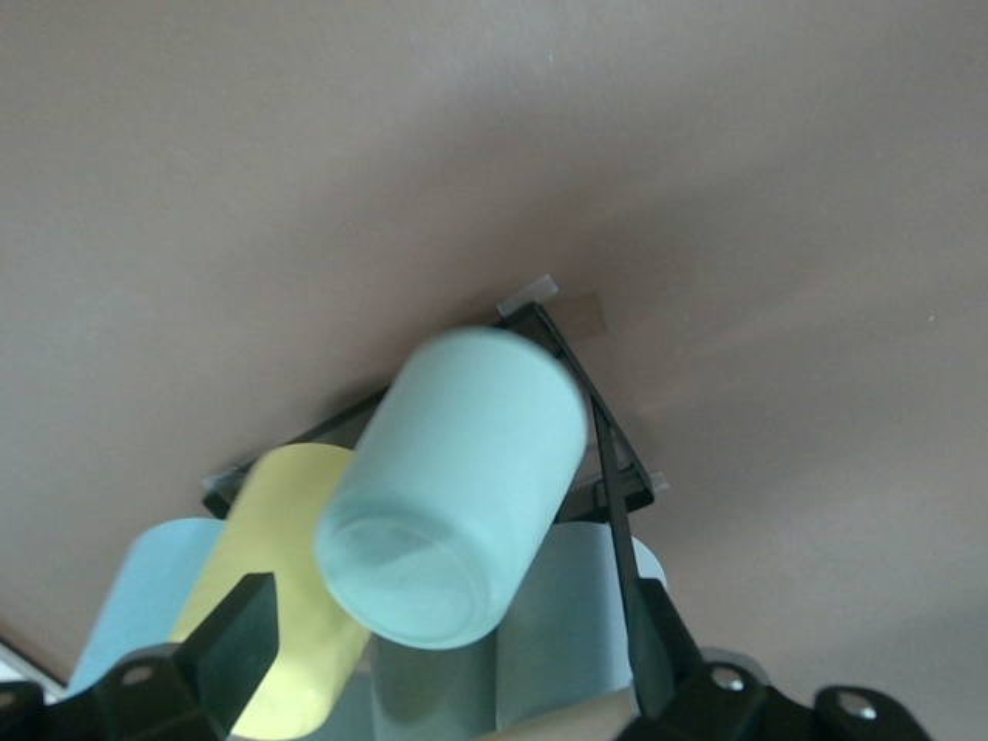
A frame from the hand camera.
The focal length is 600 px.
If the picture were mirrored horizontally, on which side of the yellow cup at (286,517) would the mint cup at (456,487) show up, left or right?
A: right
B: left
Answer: B
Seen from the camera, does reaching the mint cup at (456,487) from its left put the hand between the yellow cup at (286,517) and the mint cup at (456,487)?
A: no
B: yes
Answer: B
